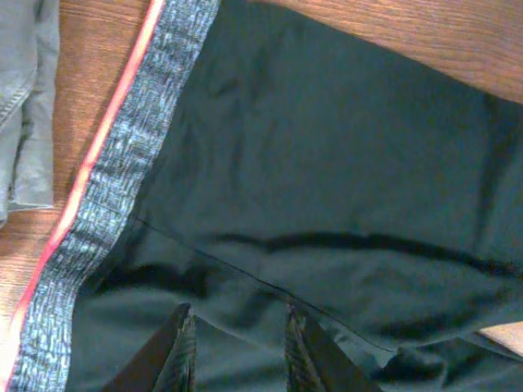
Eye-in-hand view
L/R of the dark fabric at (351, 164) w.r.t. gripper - Right.
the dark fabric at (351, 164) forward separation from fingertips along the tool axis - 20.0 centimetres.
